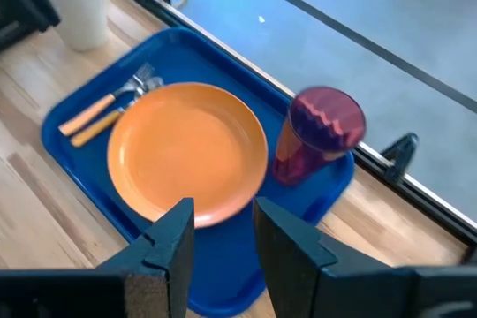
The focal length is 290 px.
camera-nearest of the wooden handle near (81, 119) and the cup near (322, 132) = The cup
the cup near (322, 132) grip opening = 0.082 meters
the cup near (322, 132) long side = 0.116 meters
